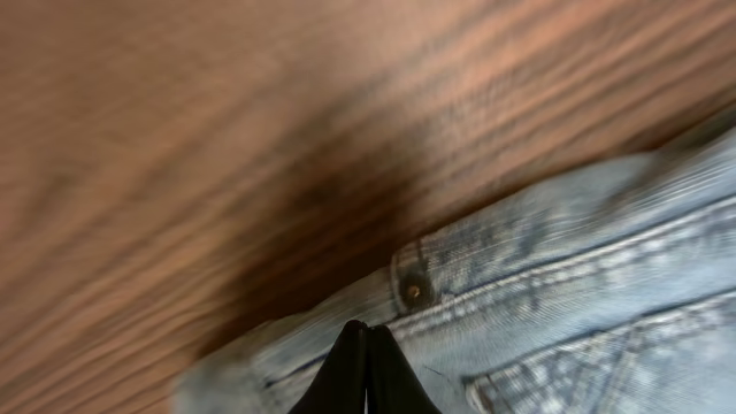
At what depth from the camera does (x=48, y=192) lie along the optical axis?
13.9 cm

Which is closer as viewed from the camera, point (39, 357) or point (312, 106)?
point (312, 106)

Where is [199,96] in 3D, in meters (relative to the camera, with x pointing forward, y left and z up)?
(0.131, 0.060, 0.040)

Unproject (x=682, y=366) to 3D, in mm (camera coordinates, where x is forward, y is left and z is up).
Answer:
(135, -114, -58)

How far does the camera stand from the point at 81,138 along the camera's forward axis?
13.5cm

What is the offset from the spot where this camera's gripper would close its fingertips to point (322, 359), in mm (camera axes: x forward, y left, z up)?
(44, 17, -23)

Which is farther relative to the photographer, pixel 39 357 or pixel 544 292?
pixel 39 357

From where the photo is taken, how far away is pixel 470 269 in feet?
0.431

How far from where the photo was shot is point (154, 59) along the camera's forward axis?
13.0 centimetres

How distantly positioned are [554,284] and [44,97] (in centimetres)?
19.3

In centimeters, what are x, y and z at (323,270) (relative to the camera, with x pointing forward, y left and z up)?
(14.1, 1.7, -2.4)

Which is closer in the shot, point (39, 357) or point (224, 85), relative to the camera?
point (224, 85)

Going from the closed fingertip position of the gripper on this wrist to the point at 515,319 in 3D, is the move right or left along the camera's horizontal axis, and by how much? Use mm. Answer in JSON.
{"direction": "right", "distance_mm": 53}

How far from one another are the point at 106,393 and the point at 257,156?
119 millimetres

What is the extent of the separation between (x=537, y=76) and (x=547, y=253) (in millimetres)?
61

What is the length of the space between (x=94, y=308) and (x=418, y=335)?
0.127 meters

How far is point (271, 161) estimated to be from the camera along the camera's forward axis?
13.5cm

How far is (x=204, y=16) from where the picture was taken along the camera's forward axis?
0.127m

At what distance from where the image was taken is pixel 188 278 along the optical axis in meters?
0.144

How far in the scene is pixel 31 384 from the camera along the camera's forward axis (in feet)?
0.504

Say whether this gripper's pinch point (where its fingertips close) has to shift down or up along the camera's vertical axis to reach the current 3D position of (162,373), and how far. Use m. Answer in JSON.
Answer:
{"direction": "down", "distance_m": 0.034}

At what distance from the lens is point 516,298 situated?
0.429 feet

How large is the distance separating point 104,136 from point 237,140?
4.9 centimetres

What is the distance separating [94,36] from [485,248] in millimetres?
155

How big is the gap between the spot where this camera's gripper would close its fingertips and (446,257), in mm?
50
